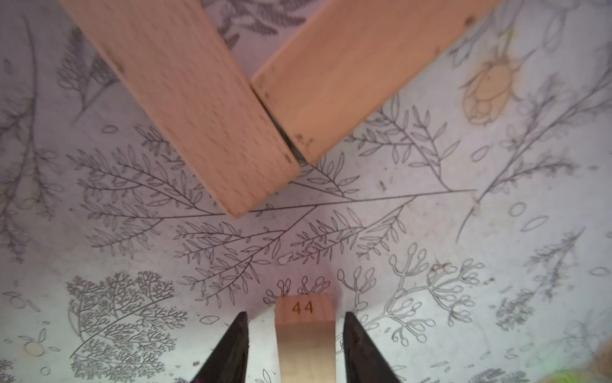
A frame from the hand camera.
Before approaching the skewed tan block at column 158, row 41, the arm must first move 4 cm to the left and 10 cm up.
Before approaching the plain tan wooden bar at column 362, row 47, the arm must first move 2 cm to the right and 10 cm up.
The forward distance from the fingertips along the approach axis to the plain tan wooden bar at column 362, row 47 is 1 cm.
